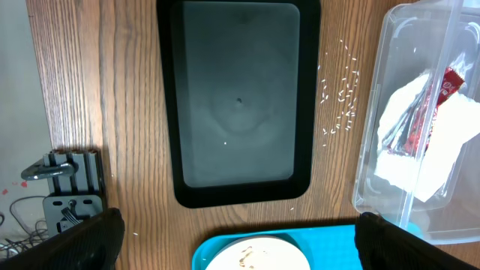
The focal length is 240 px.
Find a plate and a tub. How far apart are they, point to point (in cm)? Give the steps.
Plate: at (255, 257), depth ≈ 39.5 cm
Tub: at (375, 150), depth ≈ 37.5 cm
Difference in the image plane ≈ 25.5 cm
Depth difference = 39.5 − 37.5 = 2.0 cm
Distance = √(difference in the image plane² + depth difference²) = √(25.5² + 2.0²) = 25.6 cm
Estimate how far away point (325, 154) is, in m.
0.380
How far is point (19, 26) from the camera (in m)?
0.851
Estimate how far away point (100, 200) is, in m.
0.315
